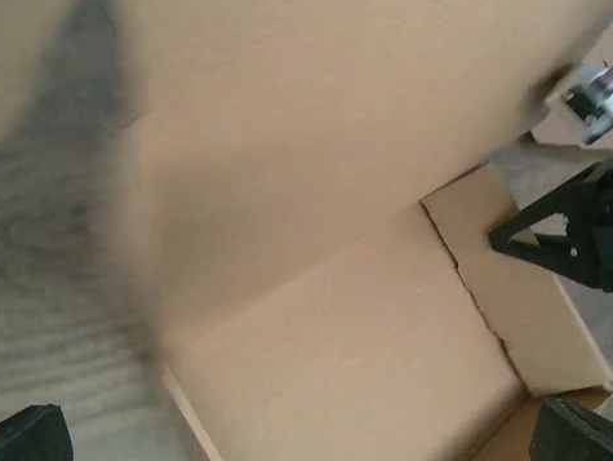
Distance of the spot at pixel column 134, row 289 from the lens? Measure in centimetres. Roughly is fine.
I'd say 30 centimetres.
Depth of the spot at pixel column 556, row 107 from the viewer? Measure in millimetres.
Roughly 302 millimetres.
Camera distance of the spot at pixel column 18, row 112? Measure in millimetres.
Around 301 millimetres.
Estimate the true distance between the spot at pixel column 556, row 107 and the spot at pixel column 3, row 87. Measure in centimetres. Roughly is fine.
They're about 33 centimetres apart.
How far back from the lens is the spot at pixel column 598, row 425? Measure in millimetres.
78 millimetres.
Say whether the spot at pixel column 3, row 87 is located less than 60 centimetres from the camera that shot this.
yes
